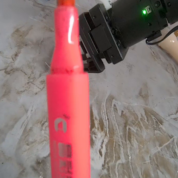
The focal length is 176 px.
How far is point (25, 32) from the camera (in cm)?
30.6
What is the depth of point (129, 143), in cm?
26.8
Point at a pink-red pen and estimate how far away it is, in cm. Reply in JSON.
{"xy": [68, 113], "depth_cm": 5.8}
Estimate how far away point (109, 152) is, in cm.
24.5
